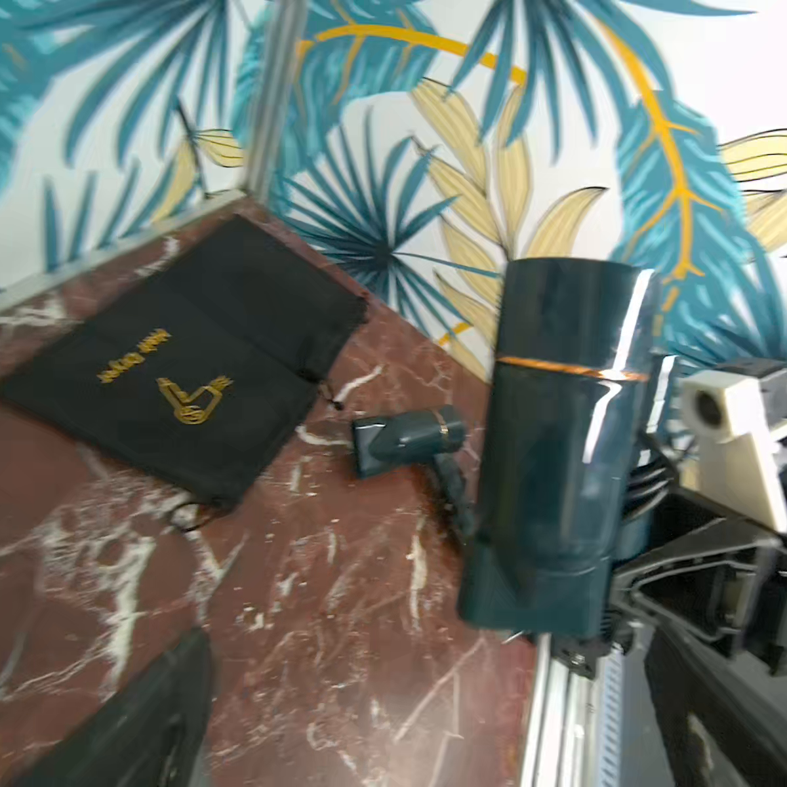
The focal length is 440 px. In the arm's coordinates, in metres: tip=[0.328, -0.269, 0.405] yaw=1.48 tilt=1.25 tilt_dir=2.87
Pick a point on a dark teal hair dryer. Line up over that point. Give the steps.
Dark teal hair dryer: at (578, 307)
Where the gripper would land: (195, 769)
Gap right in the image ≈ 0.048 m
Gap up in the image ≈ 0.108 m
Image right, in the arm's axes = (cos(yaw), sin(yaw)) = (cos(1.48), sin(1.48)) = (0.091, 0.996)
Image up, in the arm's axes = (-sin(yaw), cos(yaw)) = (-0.996, 0.091)
Move = gap right × image right + gap up × image up = 0.048 × (0.091, 0.996) + 0.108 × (-0.996, 0.091) = (-0.103, 0.058) m
Goal = tip + move = (0.328, -0.269) + (-0.103, 0.058) = (0.225, -0.211) m
Length of the move = √((-0.103)² + 0.058²) = 0.118 m
Lined up before moving (within 0.02 m)? 0.118 ≥ 0.02, so no
